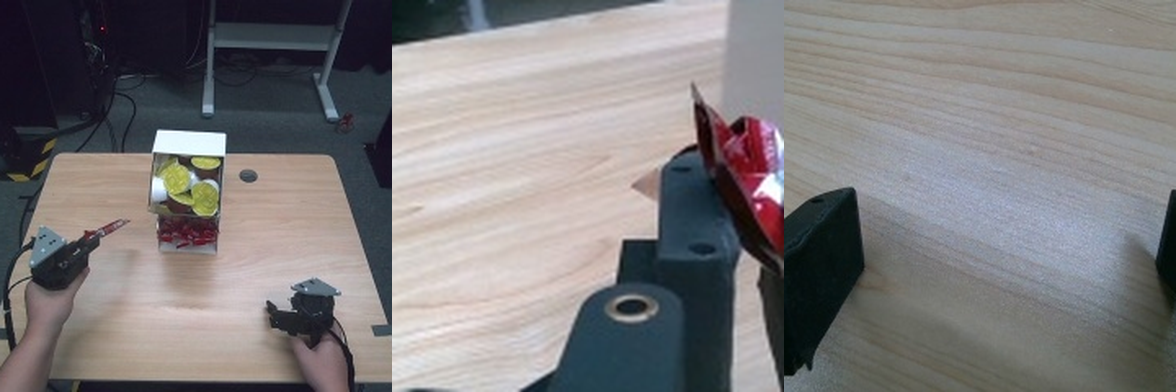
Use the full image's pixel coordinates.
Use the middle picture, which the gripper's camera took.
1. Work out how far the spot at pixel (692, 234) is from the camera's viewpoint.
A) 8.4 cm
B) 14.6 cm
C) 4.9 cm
A)
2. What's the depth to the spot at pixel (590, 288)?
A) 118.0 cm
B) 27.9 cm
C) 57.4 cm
B)
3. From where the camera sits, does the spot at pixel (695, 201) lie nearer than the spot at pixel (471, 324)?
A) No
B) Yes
B)
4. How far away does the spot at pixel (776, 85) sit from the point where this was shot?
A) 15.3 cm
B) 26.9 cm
B)
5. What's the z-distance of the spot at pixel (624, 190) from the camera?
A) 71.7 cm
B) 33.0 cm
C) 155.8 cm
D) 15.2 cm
B)
